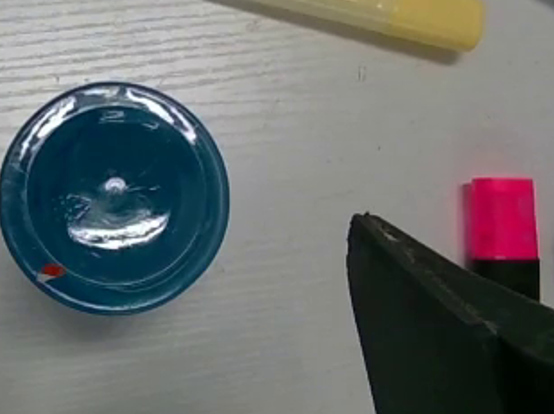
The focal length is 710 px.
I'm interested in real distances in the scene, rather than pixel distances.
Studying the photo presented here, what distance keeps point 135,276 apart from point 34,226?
3.0 centimetres

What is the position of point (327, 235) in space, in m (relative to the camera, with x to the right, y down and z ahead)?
(0.019, 0.011, 0.282)

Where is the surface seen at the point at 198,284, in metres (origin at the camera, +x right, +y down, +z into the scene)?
(-0.030, 0.029, 0.264)

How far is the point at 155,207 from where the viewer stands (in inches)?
7.58

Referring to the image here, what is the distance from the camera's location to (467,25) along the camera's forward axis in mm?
288

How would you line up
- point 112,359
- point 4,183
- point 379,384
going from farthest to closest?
point 112,359
point 4,183
point 379,384

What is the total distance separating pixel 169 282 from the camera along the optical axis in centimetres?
19.0

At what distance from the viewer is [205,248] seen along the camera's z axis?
0.193 meters

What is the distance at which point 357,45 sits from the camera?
0.955 ft

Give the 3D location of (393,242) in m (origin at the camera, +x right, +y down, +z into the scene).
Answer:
(0.020, 0.006, 0.127)

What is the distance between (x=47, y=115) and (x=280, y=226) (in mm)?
119

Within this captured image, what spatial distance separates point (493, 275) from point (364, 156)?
0.067 metres

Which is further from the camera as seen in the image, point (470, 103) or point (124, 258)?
point (470, 103)

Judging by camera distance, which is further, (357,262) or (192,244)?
(192,244)

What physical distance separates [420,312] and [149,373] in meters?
0.167

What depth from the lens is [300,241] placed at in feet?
0.914

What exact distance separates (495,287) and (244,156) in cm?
17.3

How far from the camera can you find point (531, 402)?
78 mm

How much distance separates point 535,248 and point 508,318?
0.696 feet

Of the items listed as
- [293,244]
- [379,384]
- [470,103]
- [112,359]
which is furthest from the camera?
[470,103]

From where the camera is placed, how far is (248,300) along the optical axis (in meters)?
0.270

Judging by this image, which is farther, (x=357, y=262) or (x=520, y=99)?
(x=520, y=99)

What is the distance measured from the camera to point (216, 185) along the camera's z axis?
194 millimetres
